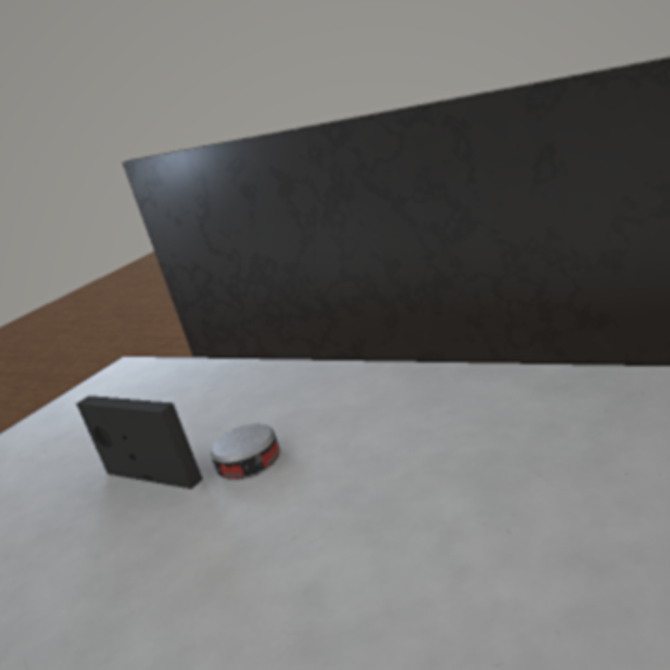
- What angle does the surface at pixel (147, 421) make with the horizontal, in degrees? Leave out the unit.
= 89
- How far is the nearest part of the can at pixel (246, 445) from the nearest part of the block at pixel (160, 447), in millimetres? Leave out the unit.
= 18
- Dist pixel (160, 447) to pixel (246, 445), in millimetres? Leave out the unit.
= 105
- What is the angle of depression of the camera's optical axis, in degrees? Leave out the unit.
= 21
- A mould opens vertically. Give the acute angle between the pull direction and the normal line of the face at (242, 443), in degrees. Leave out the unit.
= 1
